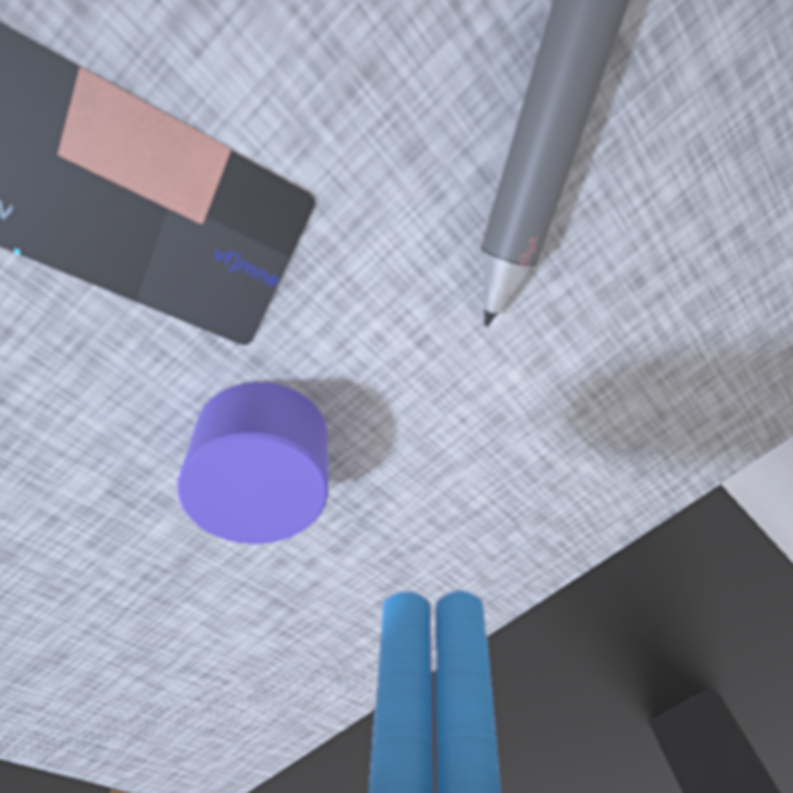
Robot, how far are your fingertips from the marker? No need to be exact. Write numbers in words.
Twelve centimetres.

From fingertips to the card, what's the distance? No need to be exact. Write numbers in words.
Fourteen centimetres.

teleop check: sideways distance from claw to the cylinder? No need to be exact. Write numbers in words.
Left five centimetres.

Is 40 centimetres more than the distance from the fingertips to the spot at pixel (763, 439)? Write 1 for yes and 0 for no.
1

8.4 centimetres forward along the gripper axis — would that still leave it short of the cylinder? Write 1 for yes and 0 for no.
0

